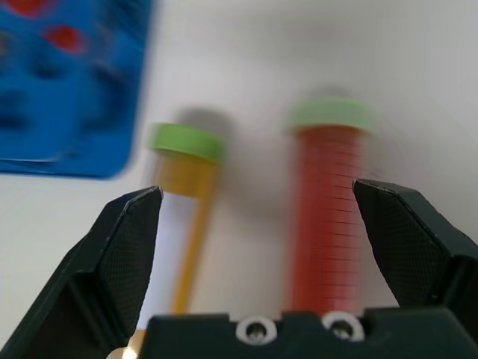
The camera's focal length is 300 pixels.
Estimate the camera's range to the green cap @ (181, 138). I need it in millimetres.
Approx. 122 mm
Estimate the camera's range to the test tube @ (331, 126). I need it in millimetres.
Approx. 123 mm
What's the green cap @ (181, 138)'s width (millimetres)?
Approx. 12 mm
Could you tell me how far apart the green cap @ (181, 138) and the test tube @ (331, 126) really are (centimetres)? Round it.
Approx. 6 cm
